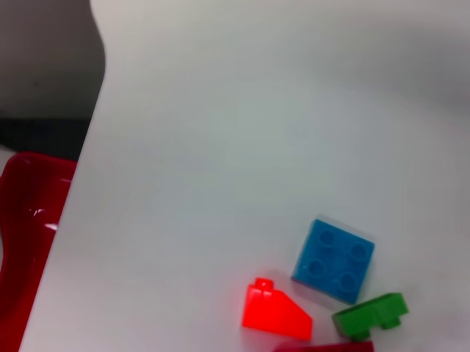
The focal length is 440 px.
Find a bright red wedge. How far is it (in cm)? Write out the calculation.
Position in the image: (275, 316)
Edge pixels: (245, 301), (309, 314)
Size in the image = √((309 - 245)² + (314 - 301)²) = 65 px
Actual size ≈ 2.9 cm
Depth = focal length × actual size / size in the image = 440 × 2.9 / 65 = 19.6 cm
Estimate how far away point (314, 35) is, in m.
0.256
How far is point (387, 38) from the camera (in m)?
0.257
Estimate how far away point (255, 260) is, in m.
0.220
